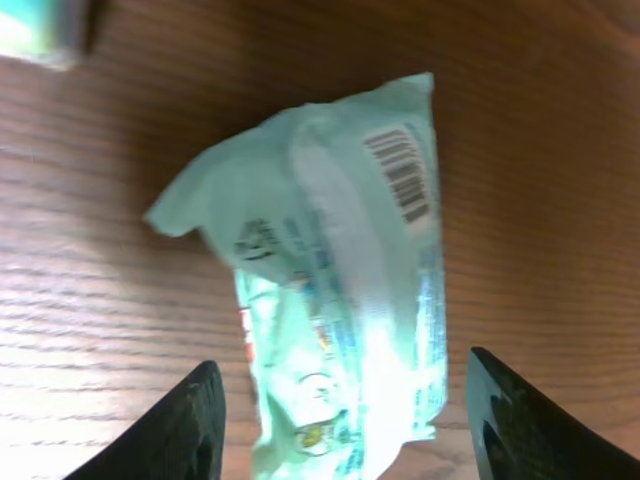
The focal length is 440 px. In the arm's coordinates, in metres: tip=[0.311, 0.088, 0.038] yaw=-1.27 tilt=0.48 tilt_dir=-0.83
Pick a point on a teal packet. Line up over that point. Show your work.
Teal packet: at (307, 198)
Going straight down, the gripper lands at: (312, 370)
Offset right in the picture ~ -0.001 m
Offset up in the picture ~ 0.041 m
Picture right, in the arm's axes = (cos(yaw), sin(yaw)) = (cos(-1.27), sin(-1.27)) = (0.296, -0.955)
Picture up, in the arm's axes = (-sin(yaw), cos(yaw)) = (0.955, 0.296)
Move = offset right * picture right + offset up * picture up = -0.001 * (0.296, -0.955) + 0.041 * (0.955, 0.296) = (0.039, 0.013) m
Goal = tip + move = (0.311, 0.088) + (0.039, 0.013) = (0.350, 0.101) m
Length of the move = sqrt(0.039**2 + 0.013**2) = 0.041 m
Lined up already (within 0.02 m)? 0.041 >= 0.02, so no
